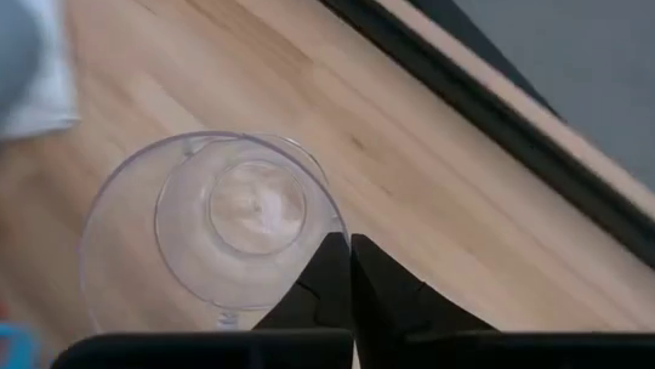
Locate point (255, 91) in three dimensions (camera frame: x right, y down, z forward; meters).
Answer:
(-0.057, -0.073, 0.306)

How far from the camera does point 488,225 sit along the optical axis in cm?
28.2

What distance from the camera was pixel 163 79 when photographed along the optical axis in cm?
31.4

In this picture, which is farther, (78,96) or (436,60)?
(78,96)

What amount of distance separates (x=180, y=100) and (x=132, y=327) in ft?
0.590

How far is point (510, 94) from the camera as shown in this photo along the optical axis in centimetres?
27.9

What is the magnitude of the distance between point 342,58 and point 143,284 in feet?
0.756

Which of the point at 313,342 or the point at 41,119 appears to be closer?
the point at 313,342

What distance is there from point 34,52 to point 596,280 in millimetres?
459

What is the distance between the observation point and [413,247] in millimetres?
285

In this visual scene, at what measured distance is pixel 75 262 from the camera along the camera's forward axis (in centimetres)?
30.5

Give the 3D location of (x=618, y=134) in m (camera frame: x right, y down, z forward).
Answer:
(0.820, -0.142, 1.116)

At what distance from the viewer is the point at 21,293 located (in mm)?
298

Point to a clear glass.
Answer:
[217, 234]

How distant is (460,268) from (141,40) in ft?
1.015

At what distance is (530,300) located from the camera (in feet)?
0.905

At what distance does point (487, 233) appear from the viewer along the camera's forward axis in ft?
0.925

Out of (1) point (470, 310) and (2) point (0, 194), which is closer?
(1) point (470, 310)
